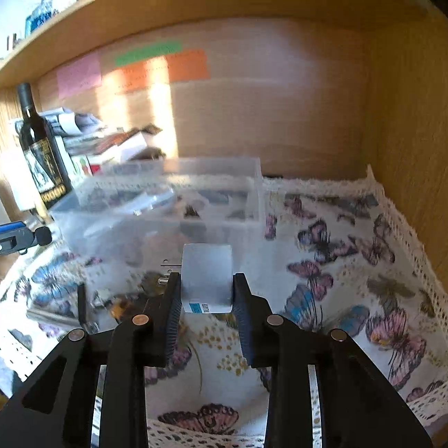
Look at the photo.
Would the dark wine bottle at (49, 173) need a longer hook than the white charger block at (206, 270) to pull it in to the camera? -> Yes.
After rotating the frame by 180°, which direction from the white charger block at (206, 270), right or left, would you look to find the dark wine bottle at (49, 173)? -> Right.
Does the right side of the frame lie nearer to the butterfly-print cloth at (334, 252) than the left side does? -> Yes.
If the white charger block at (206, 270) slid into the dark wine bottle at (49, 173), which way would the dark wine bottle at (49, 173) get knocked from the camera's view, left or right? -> Left.
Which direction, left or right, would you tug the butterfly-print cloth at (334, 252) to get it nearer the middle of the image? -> Left.
